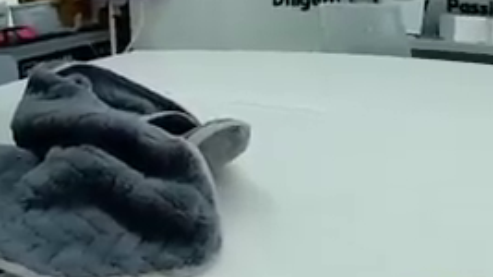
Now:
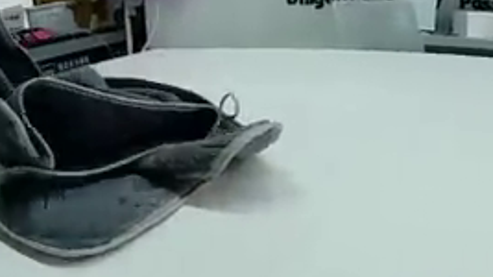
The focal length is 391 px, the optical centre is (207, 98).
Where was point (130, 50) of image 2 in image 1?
[113, 50]
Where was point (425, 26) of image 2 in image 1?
[412, 30]
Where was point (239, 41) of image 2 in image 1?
[223, 42]
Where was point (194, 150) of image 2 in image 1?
moved
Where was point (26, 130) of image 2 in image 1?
moved
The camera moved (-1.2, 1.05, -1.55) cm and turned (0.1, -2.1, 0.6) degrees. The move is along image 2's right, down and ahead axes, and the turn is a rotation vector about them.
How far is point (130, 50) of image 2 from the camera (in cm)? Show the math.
Match in image 1: (113, 50)
Lens distortion: small
Without the rotation = (113, 50) rotated by (-0.1, 2.1, -0.6) degrees = (128, 52)
Parallax in x = 128 − 130 = -2 px, too small to triangulate
Depth ≈ 277.4 cm
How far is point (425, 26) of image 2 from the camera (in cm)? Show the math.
Match in image 1: (412, 30)
Lens distortion: too large to triangulate
Depth ≈ 199.2 cm
